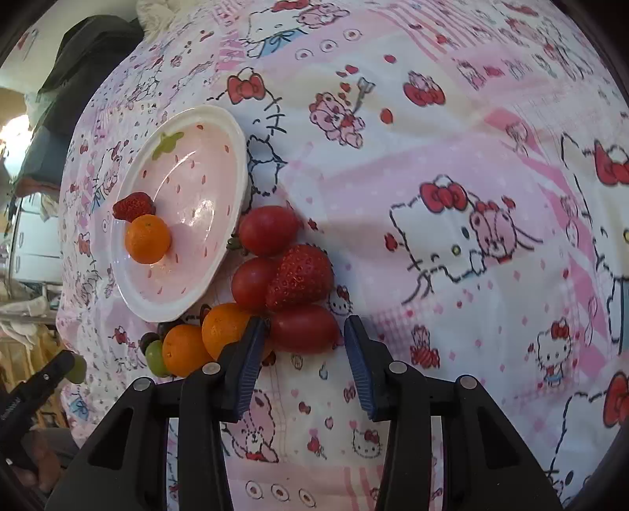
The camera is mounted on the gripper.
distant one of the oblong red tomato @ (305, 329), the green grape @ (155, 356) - the green grape
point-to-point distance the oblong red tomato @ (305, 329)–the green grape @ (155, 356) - 14 cm
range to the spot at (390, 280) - 11 cm
